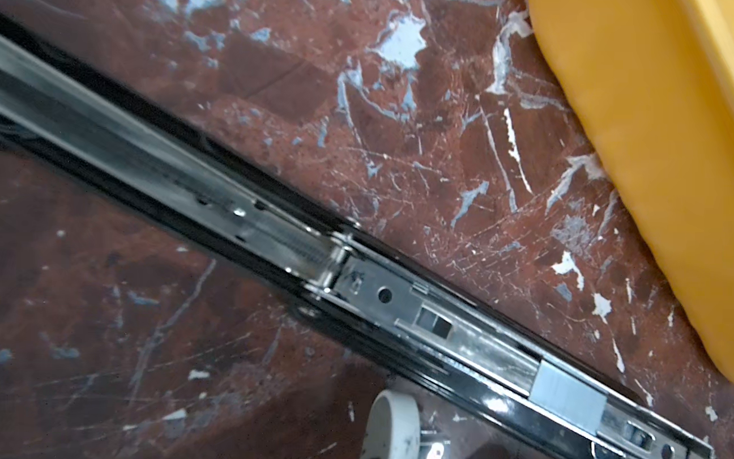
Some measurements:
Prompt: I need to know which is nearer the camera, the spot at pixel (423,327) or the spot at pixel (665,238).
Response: I'd say the spot at pixel (423,327).

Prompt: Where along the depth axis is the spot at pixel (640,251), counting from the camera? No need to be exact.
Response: The spot at pixel (640,251) sits about 152 millimetres away.

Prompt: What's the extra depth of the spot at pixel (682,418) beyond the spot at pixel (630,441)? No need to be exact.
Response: 41 millimetres behind.

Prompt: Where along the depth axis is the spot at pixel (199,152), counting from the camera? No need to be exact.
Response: About 100 millimetres.

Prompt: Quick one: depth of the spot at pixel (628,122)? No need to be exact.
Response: Its depth is about 124 millimetres.

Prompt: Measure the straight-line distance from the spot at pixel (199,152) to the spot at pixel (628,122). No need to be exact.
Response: Close to 134 millimetres.

